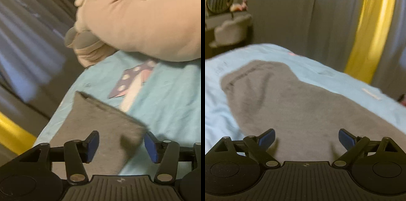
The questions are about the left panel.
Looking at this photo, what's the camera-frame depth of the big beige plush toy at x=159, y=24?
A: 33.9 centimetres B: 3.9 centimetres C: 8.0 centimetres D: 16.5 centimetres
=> D: 16.5 centimetres
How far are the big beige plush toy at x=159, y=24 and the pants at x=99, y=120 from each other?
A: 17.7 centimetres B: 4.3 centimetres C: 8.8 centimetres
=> A: 17.7 centimetres
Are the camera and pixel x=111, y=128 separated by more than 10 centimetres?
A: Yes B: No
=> A: Yes
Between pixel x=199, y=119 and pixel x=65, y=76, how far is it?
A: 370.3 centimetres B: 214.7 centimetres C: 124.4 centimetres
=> C: 124.4 centimetres
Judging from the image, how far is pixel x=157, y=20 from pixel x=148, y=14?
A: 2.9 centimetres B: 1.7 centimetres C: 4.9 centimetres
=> B: 1.7 centimetres
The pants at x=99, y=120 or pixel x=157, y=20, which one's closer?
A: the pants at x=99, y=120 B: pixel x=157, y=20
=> B: pixel x=157, y=20
